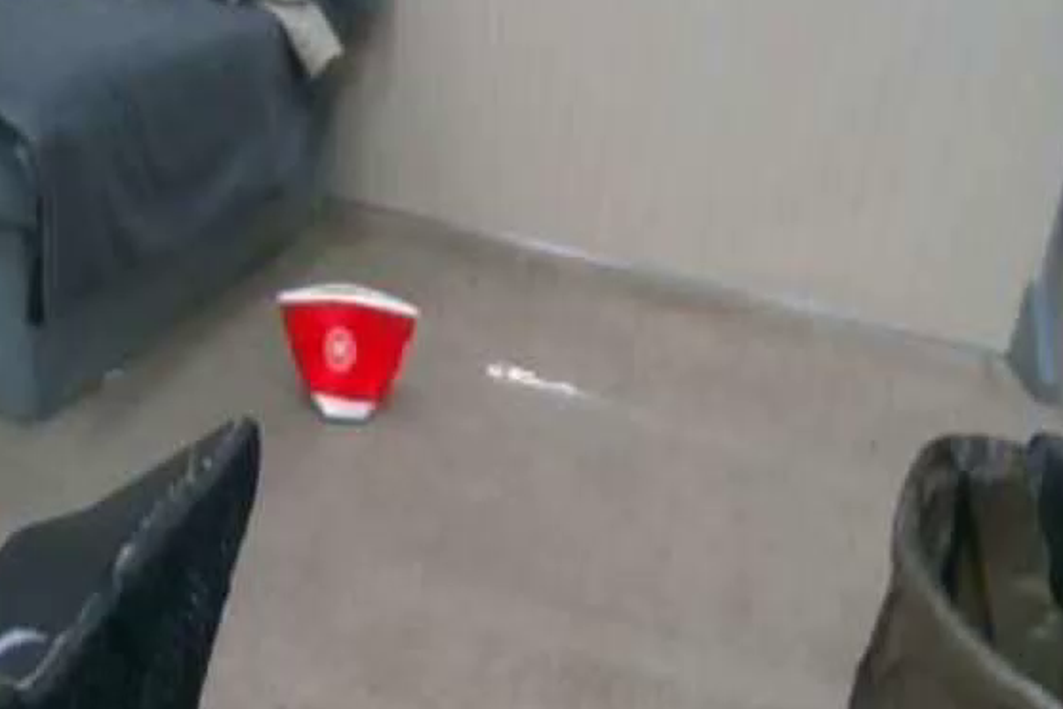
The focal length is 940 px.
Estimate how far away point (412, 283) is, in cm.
137.5
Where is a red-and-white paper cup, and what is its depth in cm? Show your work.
Pixel: (345, 328)
Edges: (294, 353), (404, 353)
Size in pixels = 404 − 294 = 110 px
Physical size ≈ 12.2 cm
Depth = focal length × physical size / size in pixels = 940 × 12.2 / 110 = 104.3 cm
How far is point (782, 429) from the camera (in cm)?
122.2
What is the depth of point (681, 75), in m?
1.466
